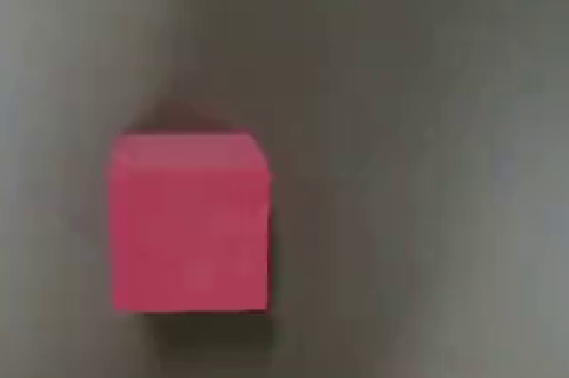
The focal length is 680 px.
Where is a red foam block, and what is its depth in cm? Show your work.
Pixel: (188, 222)
Edge pixels: (106, 213), (271, 213)
Apparent size = 271 − 106 = 165 px
Physical size ≈ 6.1 cm
Depth = focal length × physical size / apparent size = 680 × 6.1 / 165 = 25.1 cm
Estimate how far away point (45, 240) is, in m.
0.316
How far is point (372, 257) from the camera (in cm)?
32.2
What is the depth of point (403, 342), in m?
0.336
